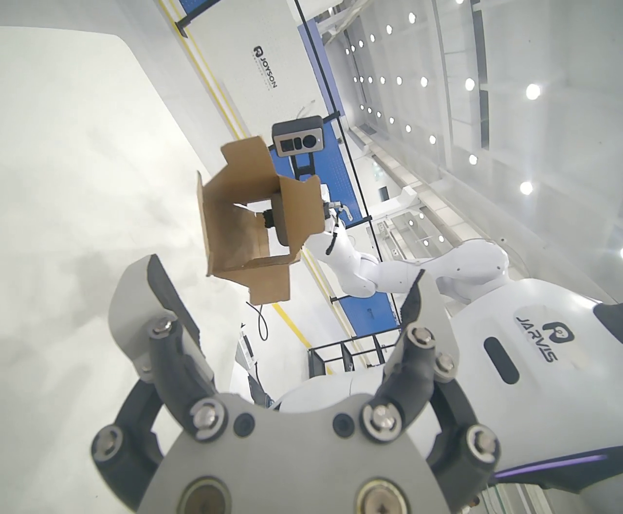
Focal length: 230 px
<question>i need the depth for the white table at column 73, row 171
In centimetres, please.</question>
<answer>Its depth is about 28.1 centimetres.</answer>
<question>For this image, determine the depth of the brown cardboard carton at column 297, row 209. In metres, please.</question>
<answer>It's about 0.184 metres away.</answer>
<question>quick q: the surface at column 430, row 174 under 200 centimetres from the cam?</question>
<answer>No</answer>
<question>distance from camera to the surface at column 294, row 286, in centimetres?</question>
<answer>Roughly 291.7 centimetres from the viewpoint.</answer>
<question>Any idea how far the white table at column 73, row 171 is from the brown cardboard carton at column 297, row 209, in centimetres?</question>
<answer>Roughly 31.4 centimetres.</answer>
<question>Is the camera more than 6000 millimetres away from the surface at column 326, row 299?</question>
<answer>No</answer>
